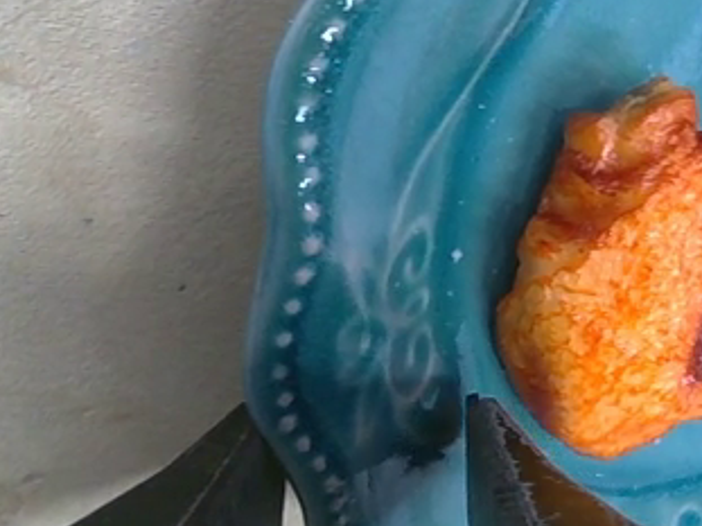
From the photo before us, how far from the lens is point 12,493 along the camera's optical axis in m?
0.14

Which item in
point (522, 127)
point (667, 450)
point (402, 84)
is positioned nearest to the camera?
point (402, 84)

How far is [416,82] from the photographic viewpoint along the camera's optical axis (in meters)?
0.11

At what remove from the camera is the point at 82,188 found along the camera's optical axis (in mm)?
123

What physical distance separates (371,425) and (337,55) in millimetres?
57

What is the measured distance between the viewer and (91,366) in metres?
0.14

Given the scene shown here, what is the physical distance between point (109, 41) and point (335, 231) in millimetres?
38

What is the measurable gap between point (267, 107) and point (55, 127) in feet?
0.10

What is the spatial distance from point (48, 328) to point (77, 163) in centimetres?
2.6

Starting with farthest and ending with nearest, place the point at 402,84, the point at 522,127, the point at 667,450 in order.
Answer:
the point at 667,450 → the point at 522,127 → the point at 402,84

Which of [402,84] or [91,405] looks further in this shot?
[91,405]

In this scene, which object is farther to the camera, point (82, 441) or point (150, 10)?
point (82, 441)

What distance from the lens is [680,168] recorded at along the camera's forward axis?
4.89 inches

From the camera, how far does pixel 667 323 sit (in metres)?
0.13

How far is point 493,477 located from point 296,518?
7.0cm

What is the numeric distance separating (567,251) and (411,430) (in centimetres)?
3.7

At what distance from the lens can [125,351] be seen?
0.449ft

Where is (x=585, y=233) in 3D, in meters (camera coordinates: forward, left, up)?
(0.127, -0.034, 0.004)

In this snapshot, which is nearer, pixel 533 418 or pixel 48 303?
pixel 48 303

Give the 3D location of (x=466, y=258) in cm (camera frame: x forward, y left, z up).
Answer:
(13.6, -1.8, 0.1)

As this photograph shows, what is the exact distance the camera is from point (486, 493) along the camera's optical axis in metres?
0.11

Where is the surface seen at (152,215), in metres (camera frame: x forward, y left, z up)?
(0.129, 0.028, 0.007)

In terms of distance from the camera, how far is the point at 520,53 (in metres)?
0.13
